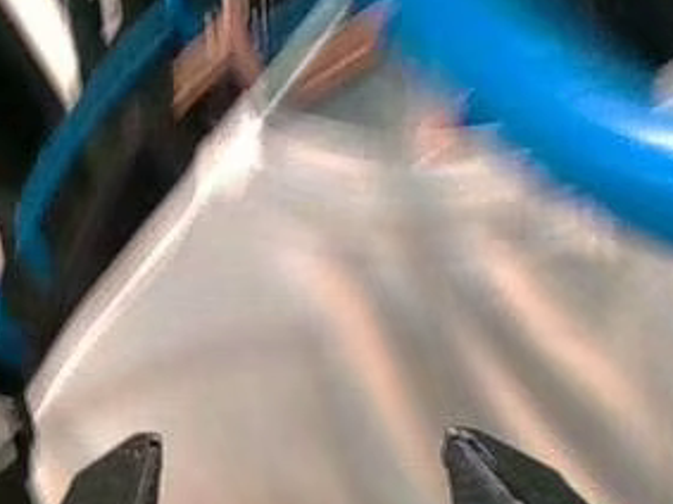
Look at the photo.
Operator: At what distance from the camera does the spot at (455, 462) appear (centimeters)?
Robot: 11.0 cm
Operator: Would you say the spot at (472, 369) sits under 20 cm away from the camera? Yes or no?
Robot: No
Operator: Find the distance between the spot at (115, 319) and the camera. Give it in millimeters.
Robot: 319 mm
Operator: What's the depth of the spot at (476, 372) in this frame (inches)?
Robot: 13.1 in
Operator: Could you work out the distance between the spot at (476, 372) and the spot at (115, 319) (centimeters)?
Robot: 12.4 cm
